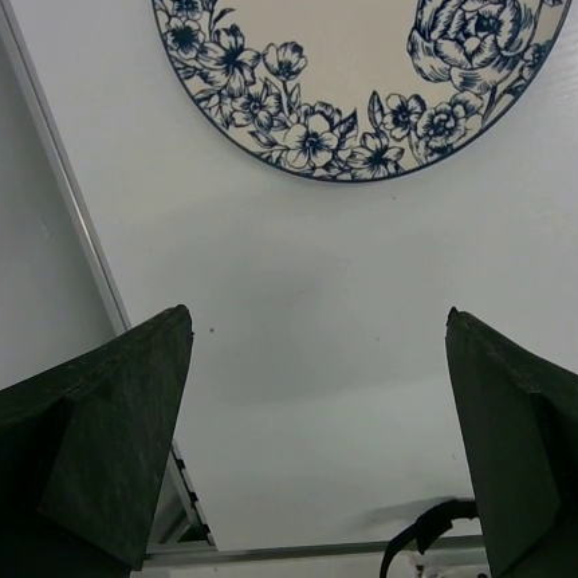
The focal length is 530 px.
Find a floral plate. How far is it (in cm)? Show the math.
Position in the image: (364, 15)
Endpoints: (168, 58), (546, 58)
Apparent size = 546 − 168 = 378 px
Actual size ≈ 19.4 cm
Distance = focal length × actual size ÷ apparent size = 530 × 19.4 ÷ 378 = 27.2 cm
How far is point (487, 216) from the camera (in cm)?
28.6
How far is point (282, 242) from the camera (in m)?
0.320
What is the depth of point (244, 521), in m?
0.380
